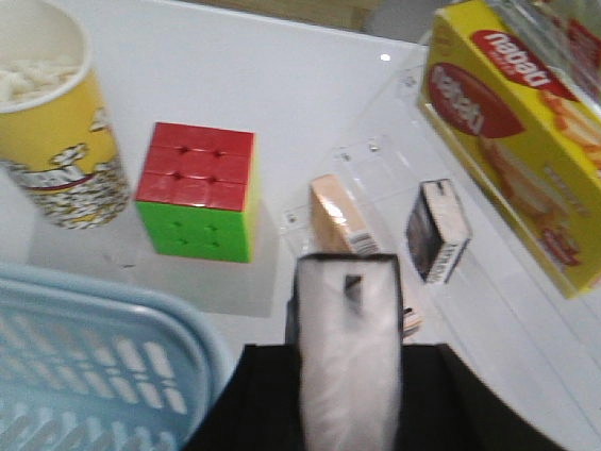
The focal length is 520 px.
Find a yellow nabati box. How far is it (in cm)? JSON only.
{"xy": [585, 204], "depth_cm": 30.4}
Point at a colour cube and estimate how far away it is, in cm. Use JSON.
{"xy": [197, 190], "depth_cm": 43.0}
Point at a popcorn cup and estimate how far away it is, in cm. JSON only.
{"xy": [57, 143], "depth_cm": 39.1}
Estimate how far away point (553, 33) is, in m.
0.331
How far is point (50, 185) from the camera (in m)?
0.430
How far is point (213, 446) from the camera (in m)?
0.084
